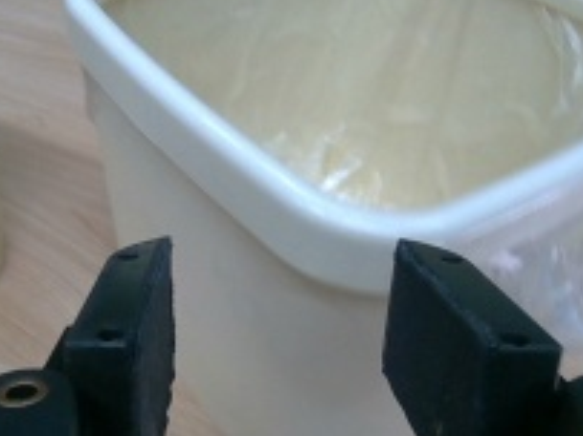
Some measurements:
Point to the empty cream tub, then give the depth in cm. (374,67), 30.4 centimetres
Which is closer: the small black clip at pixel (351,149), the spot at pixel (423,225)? Not in frame
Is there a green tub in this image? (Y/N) N
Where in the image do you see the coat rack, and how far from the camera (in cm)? No coat rack in this image
